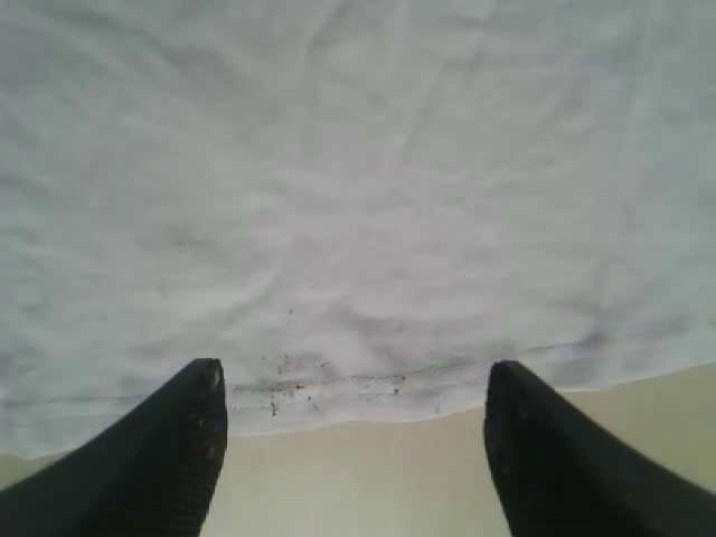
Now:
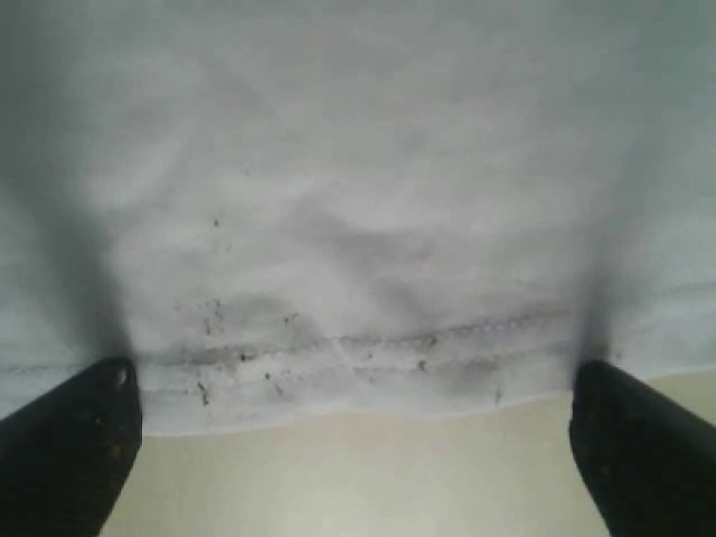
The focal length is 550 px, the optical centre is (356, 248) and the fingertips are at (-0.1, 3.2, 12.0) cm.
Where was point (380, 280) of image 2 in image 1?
[375, 343]
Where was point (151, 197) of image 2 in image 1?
[257, 298]
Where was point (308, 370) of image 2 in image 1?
[332, 395]
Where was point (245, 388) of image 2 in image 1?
[297, 405]
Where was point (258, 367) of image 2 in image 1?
[305, 392]
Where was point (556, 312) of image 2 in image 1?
[470, 362]
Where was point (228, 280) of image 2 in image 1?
[293, 343]
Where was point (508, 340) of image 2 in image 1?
[442, 378]
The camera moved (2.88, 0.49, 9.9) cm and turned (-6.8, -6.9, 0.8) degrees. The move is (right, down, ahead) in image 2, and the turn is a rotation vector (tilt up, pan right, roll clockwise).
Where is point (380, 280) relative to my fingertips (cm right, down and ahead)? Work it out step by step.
Match in image 1: (375, 343)
Lens distortion: small
With the camera's turn undone = (375, 343) rotated by (6.8, 6.9, -0.8) degrees = (442, 277)
Parallax in x = 442 − 380 = 62 px
Pixels from centre = 442 − 356 = 86 px
Depth = (focal length × move right − pixels from centre × move ahead) ÷ parallax = (550 × 2.88 − 86 × 9.9) ÷ 62 = (1584 − 851.4) ÷ 62 = 732.6 ÷ 62 = 11.8 cm
Right of the camera = (x − centre x) × depth ÷ focal length = (380 − 356) × 11.8 ÷ 550 = 0.5 cm
Down from the camera = (y − centre y) × depth ÷ focal length = (280 − 248) × 11.8 ÷ 550 = 0.7 cm
Offset = (right, down, depth) − fingertips = (0.5, 0.7, 11.8) − (-0.1, 3.2, 12.0) = (0.6, -2.5, -0.2) cm
Would the fingertips close on that exact spot? no
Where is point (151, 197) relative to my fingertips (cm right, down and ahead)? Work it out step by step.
Match in image 1: (257, 298)
Lens distortion: small
With the camera's turn undone = (257, 298) rotated by (6.8, 6.9, -0.8) degrees = (325, 233)
Parallax in x = 325 − 151 = 174 px
Pixels from centre = 325 − 356 = -31 px
Depth = (focal length × move right − pixels from centre × move ahead) ÷ parallax = (550 × 2.88 − (-31) × 9.9) ÷ 174 = (1584 − (-306.9)) ÷ 174 = 1890.9 ÷ 174 = 10.9 cm
Right of the camera = (x − centre x) × depth ÷ focal length = (151 − 356) × 10.9 ÷ 550 = -4.1 cm
Down from the camera = (y − centre y) × depth ÷ focal length = (197 − 248) × 10.9 ÷ 550 = -1.0 cm
Offset = (right, down, depth) − fingertips = (-4.1, -1.0, 10.9) − (-0.1, 3.2, 12.0) = (-4.0, -4.2, -1.1) cm
Would the fingertips close on that exact spot? no
